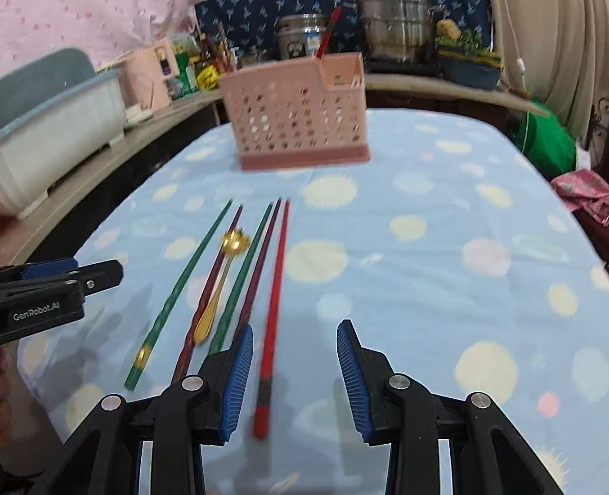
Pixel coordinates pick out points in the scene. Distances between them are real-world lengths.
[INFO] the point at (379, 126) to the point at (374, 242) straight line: 32.2 cm
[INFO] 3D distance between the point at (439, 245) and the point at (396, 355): 11.4 cm
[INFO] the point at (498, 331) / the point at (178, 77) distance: 112.1 cm
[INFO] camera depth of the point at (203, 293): 22.4 cm
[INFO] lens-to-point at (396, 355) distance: 16.2 cm
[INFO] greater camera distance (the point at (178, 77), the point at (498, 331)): The point at (178, 77)
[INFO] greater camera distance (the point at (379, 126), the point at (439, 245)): The point at (379, 126)
